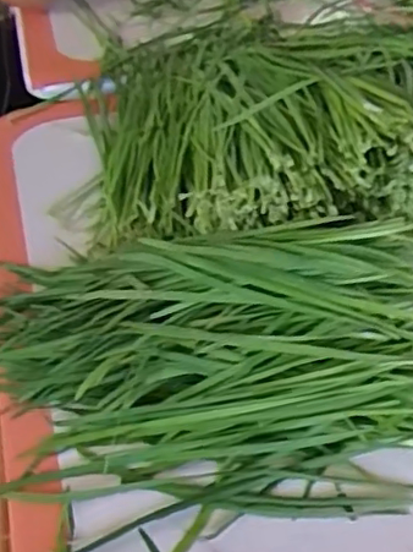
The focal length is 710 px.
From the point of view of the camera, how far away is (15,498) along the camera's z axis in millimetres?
448

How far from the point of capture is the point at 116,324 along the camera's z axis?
49.0 cm

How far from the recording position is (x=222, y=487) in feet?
1.474

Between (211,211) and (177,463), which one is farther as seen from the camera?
(211,211)

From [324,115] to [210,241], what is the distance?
0.145 m

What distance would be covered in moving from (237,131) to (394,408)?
247 mm

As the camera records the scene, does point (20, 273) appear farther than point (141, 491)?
Yes

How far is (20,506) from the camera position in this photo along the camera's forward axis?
0.445 meters

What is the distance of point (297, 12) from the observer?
874 mm

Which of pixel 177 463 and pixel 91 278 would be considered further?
pixel 91 278

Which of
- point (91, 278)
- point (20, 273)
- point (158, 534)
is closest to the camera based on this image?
point (158, 534)

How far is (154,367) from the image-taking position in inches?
19.05

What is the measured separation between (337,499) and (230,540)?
7.3 cm

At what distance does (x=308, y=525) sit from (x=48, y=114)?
0.489 m

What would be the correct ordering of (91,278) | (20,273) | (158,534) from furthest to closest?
(20,273)
(91,278)
(158,534)

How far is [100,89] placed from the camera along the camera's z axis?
2.513 feet

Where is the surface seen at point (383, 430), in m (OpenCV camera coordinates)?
(0.115, 0.100, 0.457)

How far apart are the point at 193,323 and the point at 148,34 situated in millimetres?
488

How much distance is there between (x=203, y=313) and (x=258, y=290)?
0.040 m

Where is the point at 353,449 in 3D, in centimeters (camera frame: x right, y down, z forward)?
(9.6, 11.3, 45.9)

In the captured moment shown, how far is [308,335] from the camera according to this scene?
0.467 m

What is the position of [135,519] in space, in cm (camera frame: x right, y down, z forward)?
(-4.4, 15.0, 43.7)

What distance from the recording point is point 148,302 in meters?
0.486
